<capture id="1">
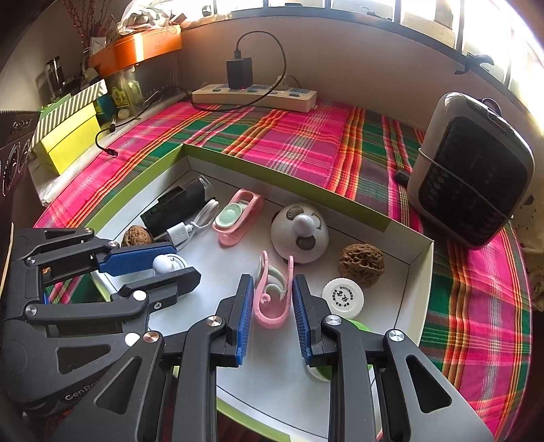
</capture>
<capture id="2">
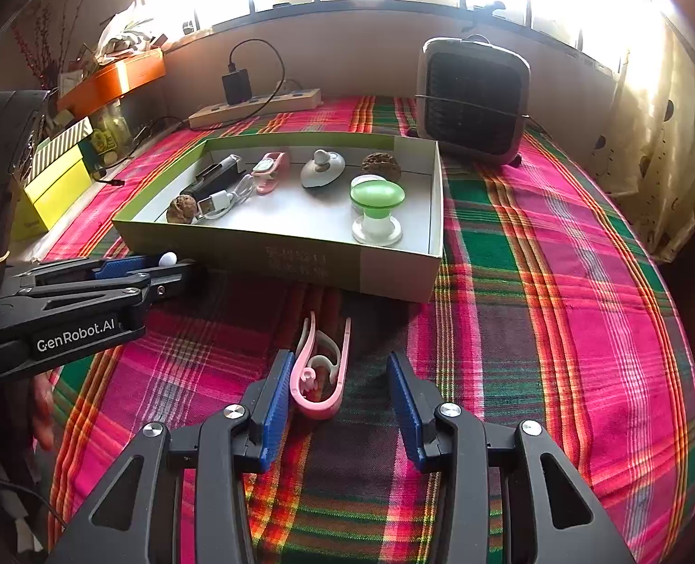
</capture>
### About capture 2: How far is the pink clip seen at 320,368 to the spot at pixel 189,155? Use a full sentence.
The distance separating the pink clip seen at 320,368 and the spot at pixel 189,155 is roughly 0.252 m.

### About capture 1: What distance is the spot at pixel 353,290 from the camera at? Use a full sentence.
From the lens, the spot at pixel 353,290 is about 0.114 m away.

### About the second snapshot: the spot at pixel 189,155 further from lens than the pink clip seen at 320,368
yes

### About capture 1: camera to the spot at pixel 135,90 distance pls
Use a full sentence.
Relative to the camera, the spot at pixel 135,90 sits at a depth of 0.339 m.

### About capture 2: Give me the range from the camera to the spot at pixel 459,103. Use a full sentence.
The scene depth at the spot at pixel 459,103 is 0.216 m.

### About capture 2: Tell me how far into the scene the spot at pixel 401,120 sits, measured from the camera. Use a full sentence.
In camera coordinates, the spot at pixel 401,120 has a depth of 0.352 m.

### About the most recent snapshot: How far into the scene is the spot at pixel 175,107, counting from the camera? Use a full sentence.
The spot at pixel 175,107 is at a depth of 0.482 m.

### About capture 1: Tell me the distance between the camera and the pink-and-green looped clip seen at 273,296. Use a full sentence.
The pink-and-green looped clip seen at 273,296 appears at a camera distance of 0.119 m.

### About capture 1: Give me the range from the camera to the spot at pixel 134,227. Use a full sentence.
Measured from the camera, the spot at pixel 134,227 is 0.139 m away.

